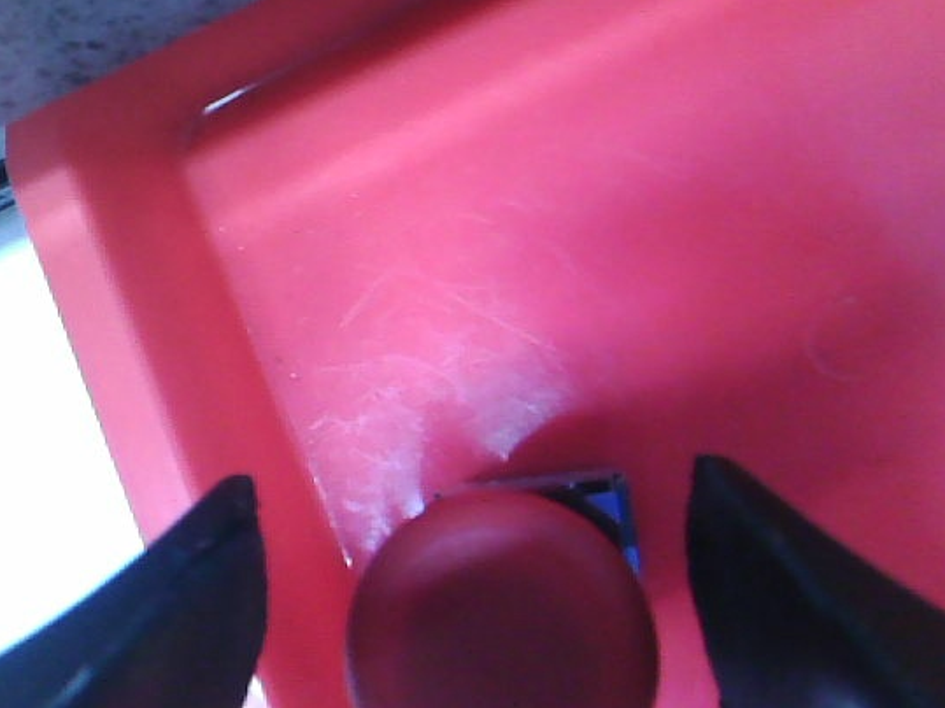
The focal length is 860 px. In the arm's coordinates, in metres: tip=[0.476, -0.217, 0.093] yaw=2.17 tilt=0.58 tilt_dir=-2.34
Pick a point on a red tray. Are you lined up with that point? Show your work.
Red tray: pixel (653, 195)
Spot straight below the gripper: (488, 533)
Error right in the image: about 0.029 m
Error up in the image: about 0.066 m
Image right, in the arm's axes = (cos(yaw), sin(yaw)) = (cos(2.17), sin(2.17)) = (-0.564, 0.826)
Image up, in the arm's axes = (-sin(yaw), cos(yaw)) = (-0.826, -0.564)
Move = error right * image right + error up * image up = 0.029 * (-0.564, 0.826) + 0.066 * (-0.826, -0.564) = (-0.071, -0.013) m
New position = tip + move = (0.476, -0.217) + (-0.071, -0.013) = (0.405, -0.230) m
Length of the move = sqrt((-0.071)^2 + (-0.013)^2) = 0.072 m
Lined up (within 0.02 m)? 0.072 >= 0.02, so no
